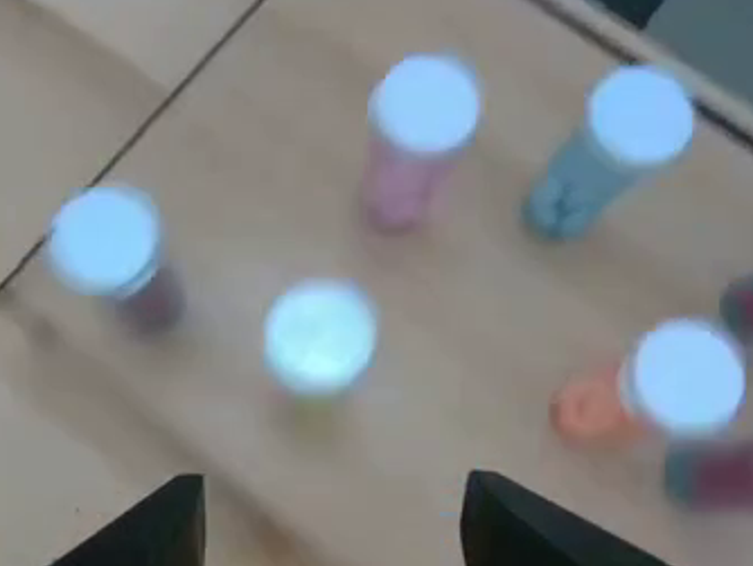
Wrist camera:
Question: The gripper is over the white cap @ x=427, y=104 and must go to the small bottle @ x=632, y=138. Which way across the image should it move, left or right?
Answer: right

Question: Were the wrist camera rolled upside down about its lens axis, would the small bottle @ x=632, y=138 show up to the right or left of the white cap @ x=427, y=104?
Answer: left

